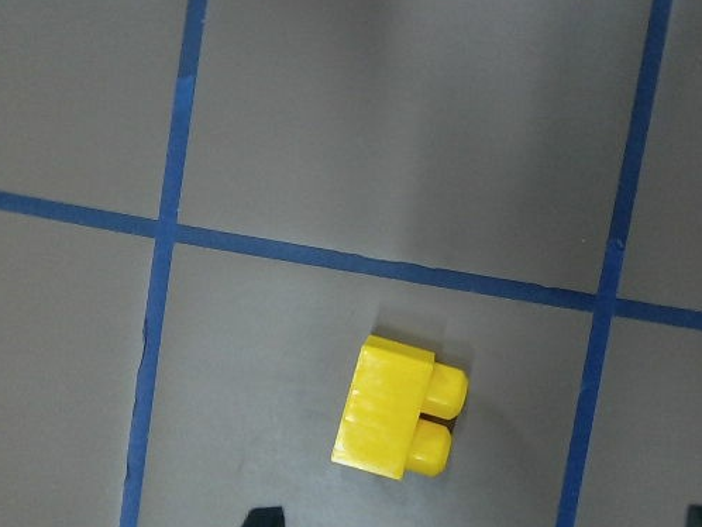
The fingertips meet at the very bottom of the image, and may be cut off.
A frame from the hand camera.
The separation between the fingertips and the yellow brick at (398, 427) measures 169 mm.
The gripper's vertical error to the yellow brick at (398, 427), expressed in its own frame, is 33 mm down.
